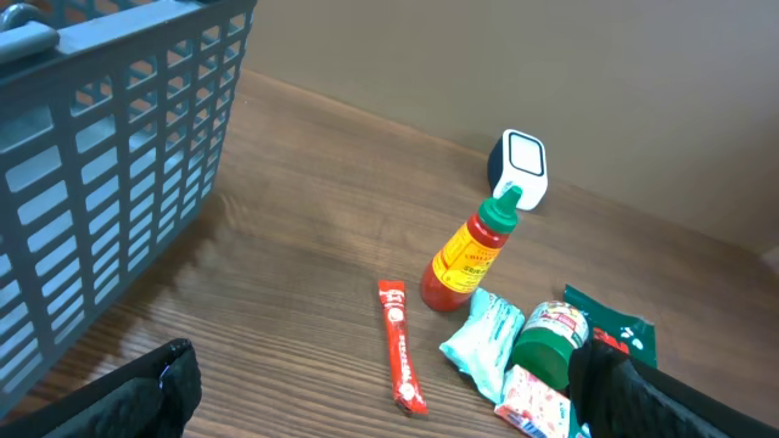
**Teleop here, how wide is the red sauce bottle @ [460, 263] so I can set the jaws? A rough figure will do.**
About 5 cm

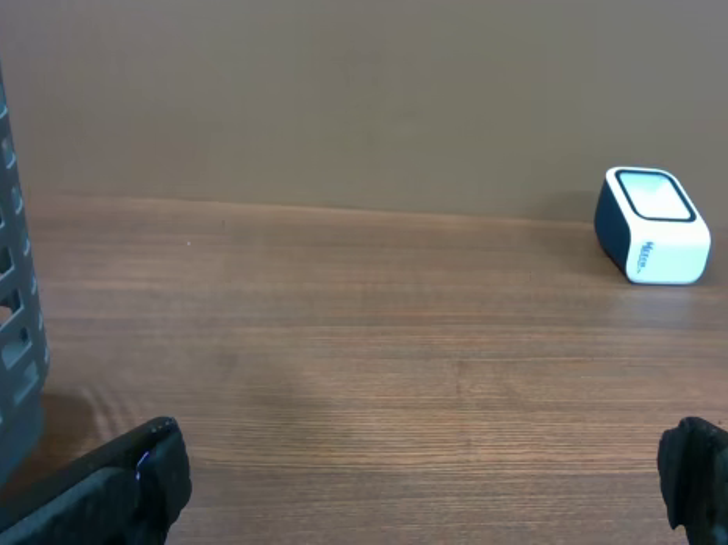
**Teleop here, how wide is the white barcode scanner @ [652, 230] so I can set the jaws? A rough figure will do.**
About 11 cm

